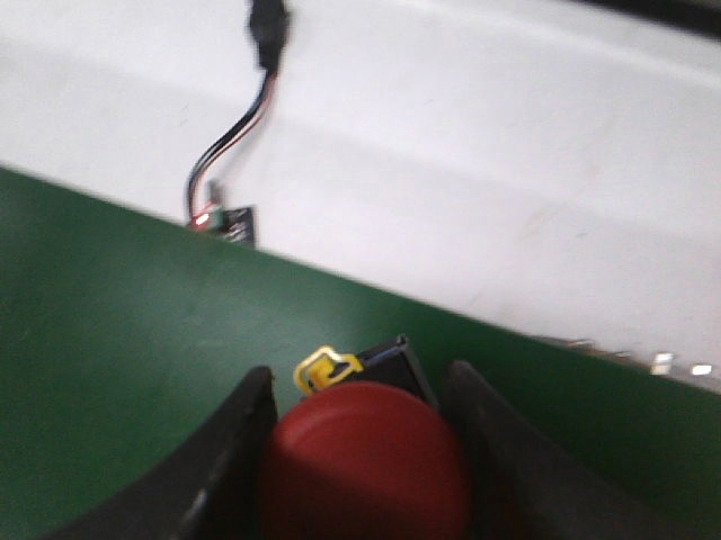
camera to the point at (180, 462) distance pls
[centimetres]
The point at (180, 462) sits about 7.8 cm away.
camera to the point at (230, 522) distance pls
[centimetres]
The point at (230, 522) sits about 7.6 cm away.
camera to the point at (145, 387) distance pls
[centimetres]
The point at (145, 387) sits about 22.9 cm away.
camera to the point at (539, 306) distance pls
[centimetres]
The point at (539, 306) sits about 27.7 cm away.
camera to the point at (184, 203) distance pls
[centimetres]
The point at (184, 203) sits about 30.2 cm away.
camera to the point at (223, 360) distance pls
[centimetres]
The point at (223, 360) sits about 22.7 cm away.
